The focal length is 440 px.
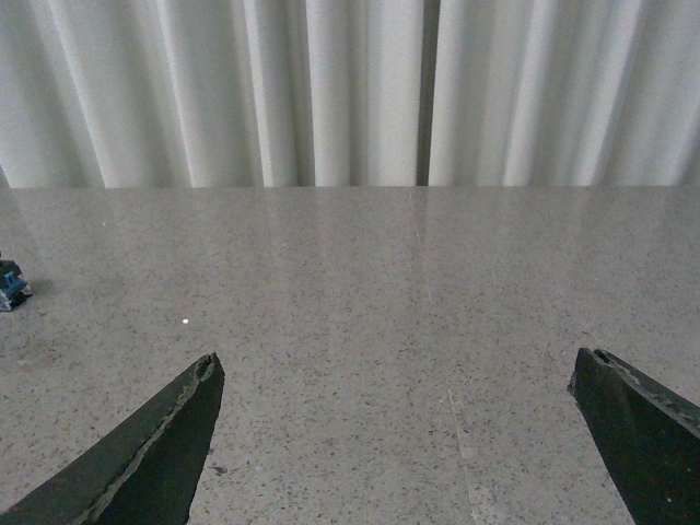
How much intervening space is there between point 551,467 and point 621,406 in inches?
8.21

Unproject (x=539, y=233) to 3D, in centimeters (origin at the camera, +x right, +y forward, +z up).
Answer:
(23.3, 53.4, 4.2)

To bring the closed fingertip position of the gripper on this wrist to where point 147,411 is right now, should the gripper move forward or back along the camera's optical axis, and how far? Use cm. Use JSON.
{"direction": "back", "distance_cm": 2.4}

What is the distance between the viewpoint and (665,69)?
2.010ft

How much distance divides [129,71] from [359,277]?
49.7 centimetres

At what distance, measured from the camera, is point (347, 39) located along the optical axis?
600mm

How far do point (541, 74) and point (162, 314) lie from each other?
0.58 meters

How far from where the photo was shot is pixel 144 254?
0.49m

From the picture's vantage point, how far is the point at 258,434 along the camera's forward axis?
281 mm

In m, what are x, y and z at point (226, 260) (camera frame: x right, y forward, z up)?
(-0.136, 0.480, 0.008)

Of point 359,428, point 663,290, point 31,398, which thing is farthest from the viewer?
point 663,290

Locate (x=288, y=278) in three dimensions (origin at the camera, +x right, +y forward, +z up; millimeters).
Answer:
(-64, 447, -11)

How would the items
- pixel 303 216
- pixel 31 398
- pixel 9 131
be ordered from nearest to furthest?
pixel 31 398 → pixel 303 216 → pixel 9 131

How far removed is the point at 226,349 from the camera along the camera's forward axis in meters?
0.35

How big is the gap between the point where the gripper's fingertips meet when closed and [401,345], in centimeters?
26.1

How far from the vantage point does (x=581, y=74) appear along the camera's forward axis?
2.038 ft

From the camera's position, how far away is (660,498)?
7.7 cm

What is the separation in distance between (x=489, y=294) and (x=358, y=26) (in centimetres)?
42.0

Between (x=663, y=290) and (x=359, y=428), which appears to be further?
(x=663, y=290)

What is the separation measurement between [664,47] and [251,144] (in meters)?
0.62

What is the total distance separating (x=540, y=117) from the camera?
0.64m

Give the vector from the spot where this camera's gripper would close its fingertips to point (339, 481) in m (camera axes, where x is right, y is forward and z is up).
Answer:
(-0.014, 0.152, -0.102)

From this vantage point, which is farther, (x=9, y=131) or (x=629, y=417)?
(x=9, y=131)

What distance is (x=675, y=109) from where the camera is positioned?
2.082ft

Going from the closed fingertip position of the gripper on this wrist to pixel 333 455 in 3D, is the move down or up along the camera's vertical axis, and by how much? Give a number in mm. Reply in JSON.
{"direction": "down", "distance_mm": 93}

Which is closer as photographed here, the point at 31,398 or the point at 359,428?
the point at 359,428

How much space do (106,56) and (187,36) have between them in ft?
0.42
